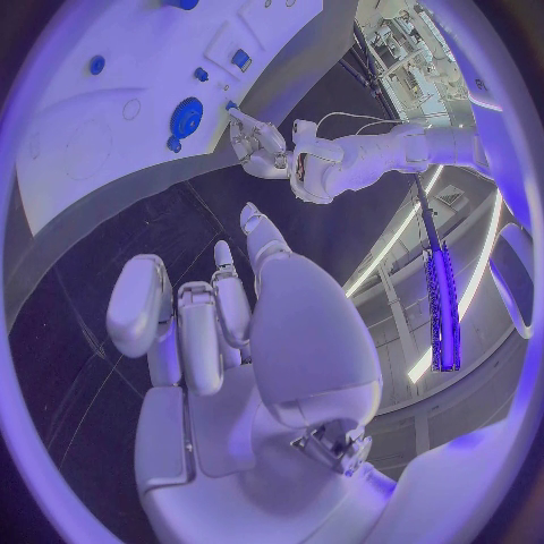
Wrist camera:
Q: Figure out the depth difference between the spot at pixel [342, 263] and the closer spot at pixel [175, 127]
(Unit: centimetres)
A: My estimate is 107.6 cm.
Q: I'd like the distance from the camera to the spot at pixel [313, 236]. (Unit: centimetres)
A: It's 115.0 cm away.
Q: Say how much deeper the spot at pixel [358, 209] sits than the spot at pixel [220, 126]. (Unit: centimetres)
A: Roughly 78.3 cm.
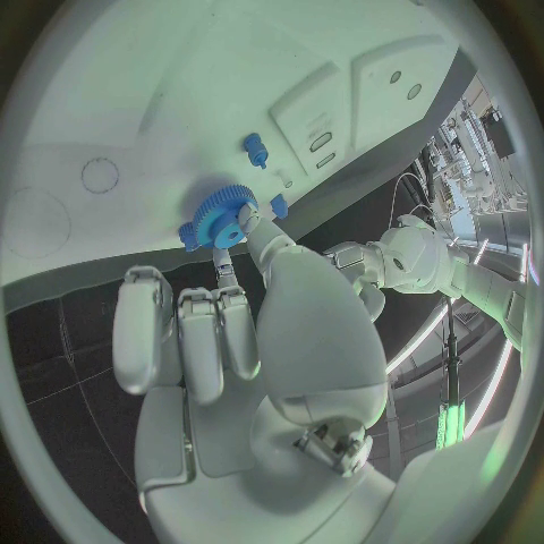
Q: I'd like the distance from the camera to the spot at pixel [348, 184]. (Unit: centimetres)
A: It's 30.0 cm away.
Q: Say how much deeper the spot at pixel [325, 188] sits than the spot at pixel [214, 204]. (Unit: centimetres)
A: Roughly 15.9 cm.
